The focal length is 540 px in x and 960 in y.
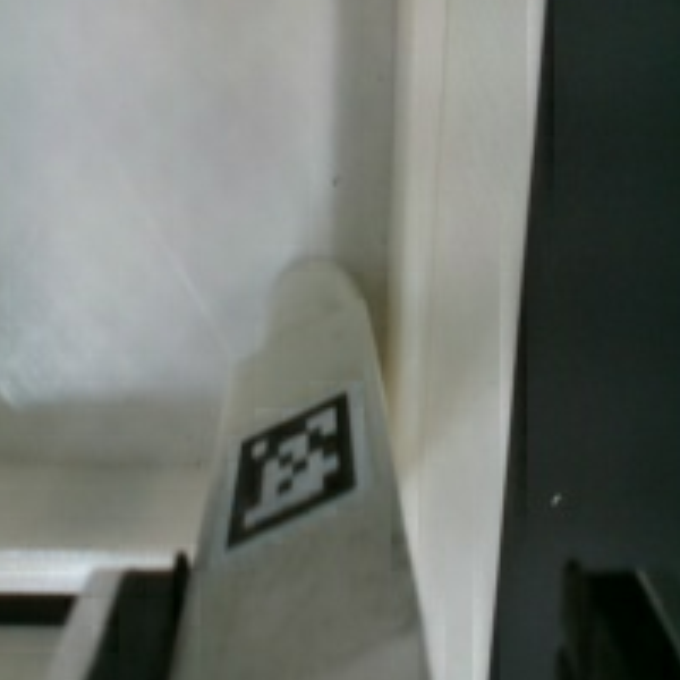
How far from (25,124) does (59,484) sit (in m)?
0.053

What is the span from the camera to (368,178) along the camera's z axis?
0.141 m

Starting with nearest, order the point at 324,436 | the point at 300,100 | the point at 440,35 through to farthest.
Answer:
1. the point at 324,436
2. the point at 440,35
3. the point at 300,100

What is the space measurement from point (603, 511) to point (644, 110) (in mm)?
69

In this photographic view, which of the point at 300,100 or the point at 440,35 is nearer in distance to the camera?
the point at 440,35

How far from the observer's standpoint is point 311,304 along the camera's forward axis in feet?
0.443

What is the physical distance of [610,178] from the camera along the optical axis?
14.8 cm

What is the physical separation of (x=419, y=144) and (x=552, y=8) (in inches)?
2.02

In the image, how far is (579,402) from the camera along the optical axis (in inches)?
6.32

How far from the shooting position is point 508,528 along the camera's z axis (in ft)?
0.548

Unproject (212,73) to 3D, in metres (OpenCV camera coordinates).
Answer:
(-0.032, -0.038, 0.134)

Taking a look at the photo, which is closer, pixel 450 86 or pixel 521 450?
pixel 450 86

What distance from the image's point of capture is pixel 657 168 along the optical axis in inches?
5.85

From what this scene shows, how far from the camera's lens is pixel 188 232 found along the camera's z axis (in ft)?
0.462

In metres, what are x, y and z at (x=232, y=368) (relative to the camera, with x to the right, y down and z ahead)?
(-0.030, 0.004, 0.148)

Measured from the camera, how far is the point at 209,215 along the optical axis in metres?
0.140

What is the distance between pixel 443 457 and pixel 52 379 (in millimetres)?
104

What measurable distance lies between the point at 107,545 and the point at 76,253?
0.142 ft

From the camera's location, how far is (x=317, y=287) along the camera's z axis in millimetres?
138

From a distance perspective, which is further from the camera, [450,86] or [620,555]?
[620,555]

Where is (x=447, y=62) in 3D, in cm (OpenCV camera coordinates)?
(2.2, -3.3, 11.2)

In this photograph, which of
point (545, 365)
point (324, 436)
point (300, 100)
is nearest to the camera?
point (324, 436)

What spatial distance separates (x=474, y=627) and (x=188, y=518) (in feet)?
0.245
